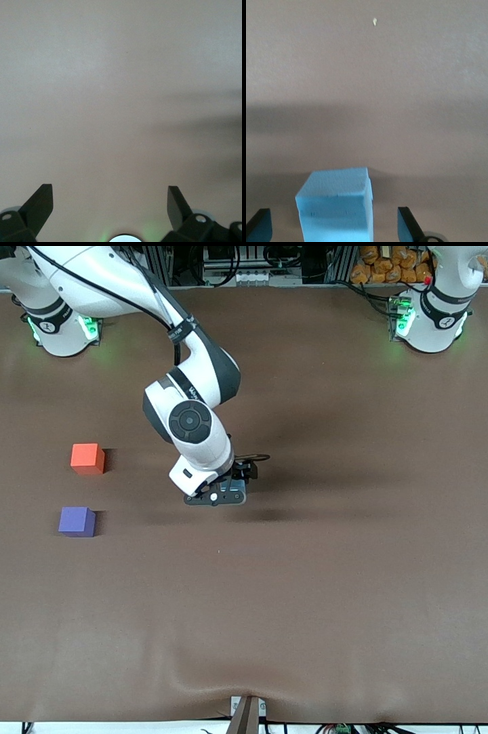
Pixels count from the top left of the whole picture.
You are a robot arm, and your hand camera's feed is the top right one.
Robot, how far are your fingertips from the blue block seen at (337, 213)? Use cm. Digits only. 0.3
